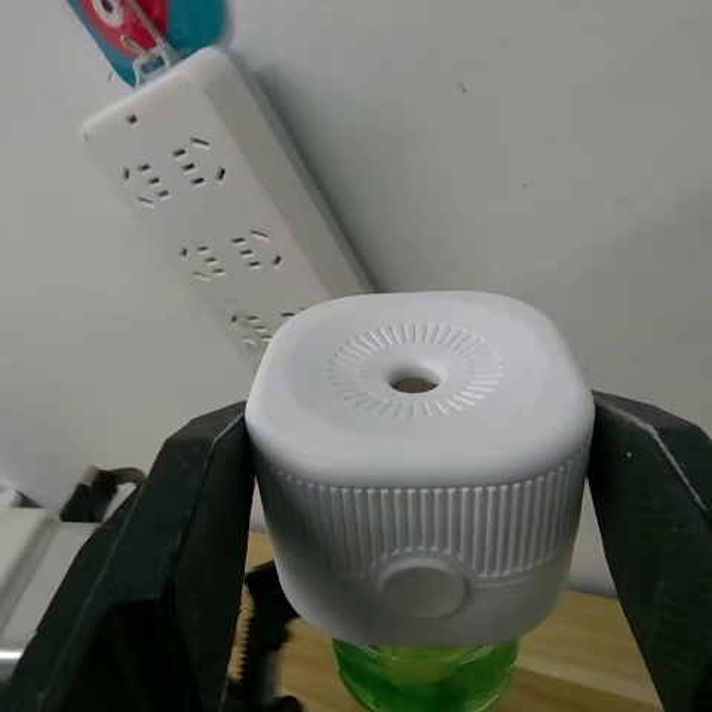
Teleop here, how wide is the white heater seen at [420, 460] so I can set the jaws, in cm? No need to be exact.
5 centimeters
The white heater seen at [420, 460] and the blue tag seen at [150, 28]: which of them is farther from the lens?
Farther: the blue tag
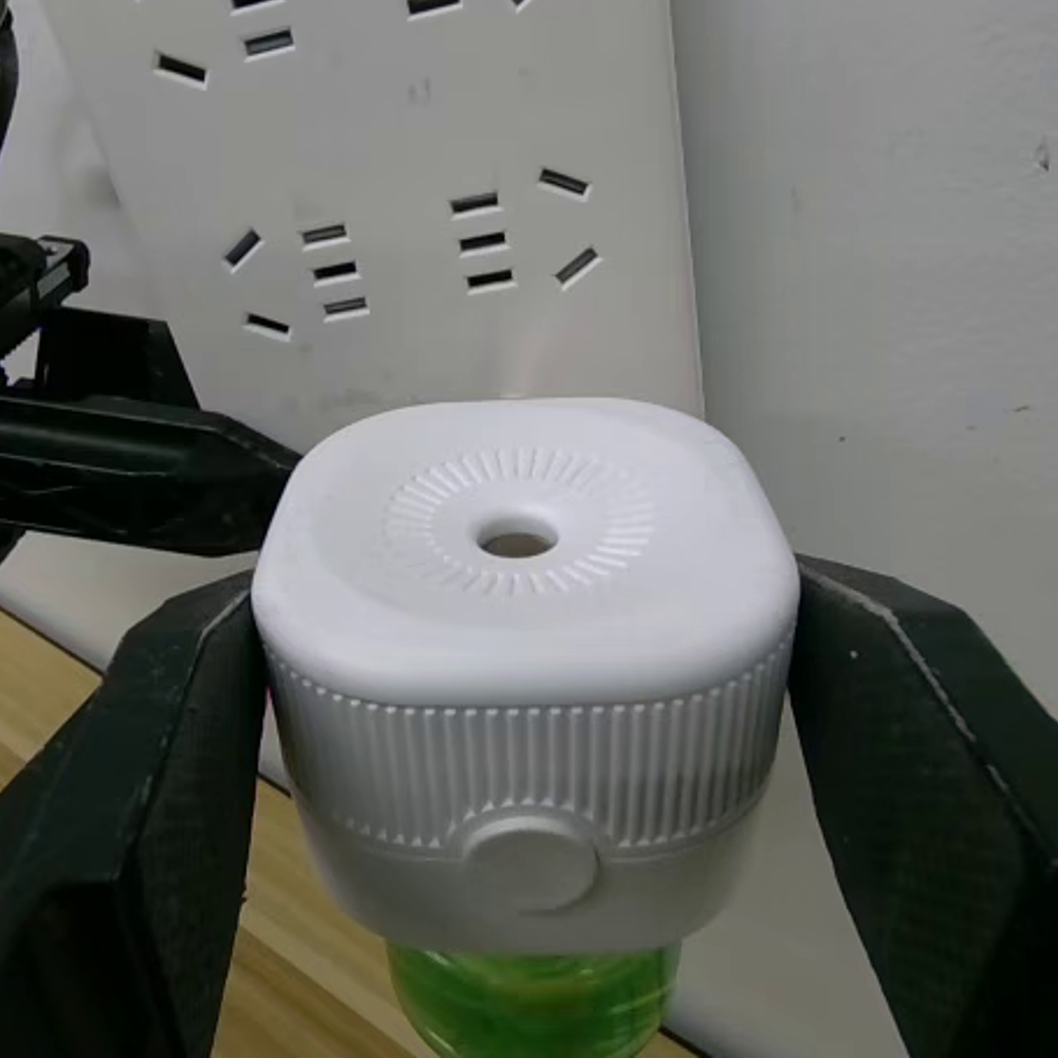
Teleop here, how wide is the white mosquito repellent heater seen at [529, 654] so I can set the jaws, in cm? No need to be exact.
5 centimeters
